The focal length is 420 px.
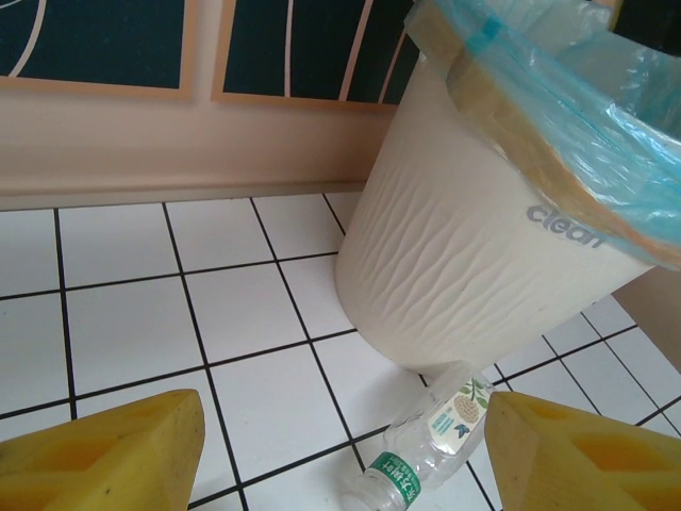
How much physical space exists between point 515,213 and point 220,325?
0.888 ft

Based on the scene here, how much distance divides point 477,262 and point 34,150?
1.367 ft

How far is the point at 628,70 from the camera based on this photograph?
0.378 meters

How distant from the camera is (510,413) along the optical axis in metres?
0.081

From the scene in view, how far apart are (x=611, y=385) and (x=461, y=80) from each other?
1.494 feet

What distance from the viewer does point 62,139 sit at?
402 millimetres

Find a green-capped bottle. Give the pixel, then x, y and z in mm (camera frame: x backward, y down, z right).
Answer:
(410,468), at (-315, 159, 54)

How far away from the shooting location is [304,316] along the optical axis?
427 mm

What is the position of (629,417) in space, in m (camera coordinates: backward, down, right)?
(-0.487, 0.187, 0.340)

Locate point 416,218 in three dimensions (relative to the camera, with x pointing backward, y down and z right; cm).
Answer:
(-31.7, -2.9, 5.9)

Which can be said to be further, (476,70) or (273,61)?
(273,61)

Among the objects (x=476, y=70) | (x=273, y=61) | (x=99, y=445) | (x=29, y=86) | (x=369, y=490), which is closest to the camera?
(x=99, y=445)

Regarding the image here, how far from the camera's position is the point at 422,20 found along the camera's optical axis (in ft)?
0.867

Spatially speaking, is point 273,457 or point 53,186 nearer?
point 273,457

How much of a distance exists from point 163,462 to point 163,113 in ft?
1.379

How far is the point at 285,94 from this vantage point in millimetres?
466

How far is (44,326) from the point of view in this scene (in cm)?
33.8

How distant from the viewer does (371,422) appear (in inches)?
14.94
